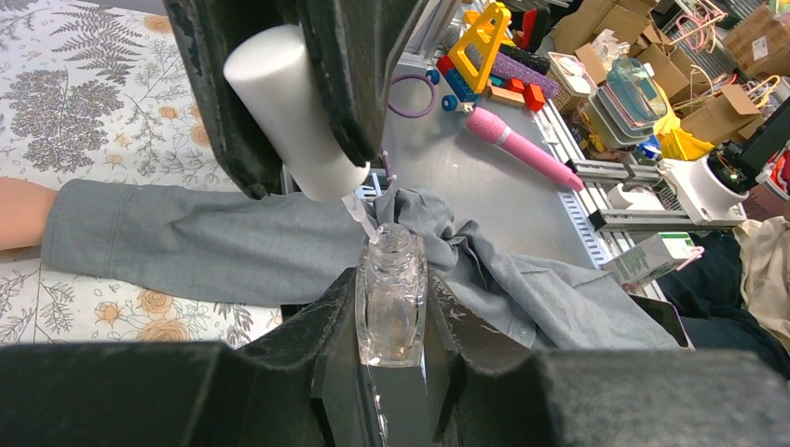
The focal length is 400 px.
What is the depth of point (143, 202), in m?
0.368
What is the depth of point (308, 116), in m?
0.067
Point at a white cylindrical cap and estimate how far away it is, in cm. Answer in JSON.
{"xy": [267, 70], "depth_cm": 6.1}
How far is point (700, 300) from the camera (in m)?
0.683
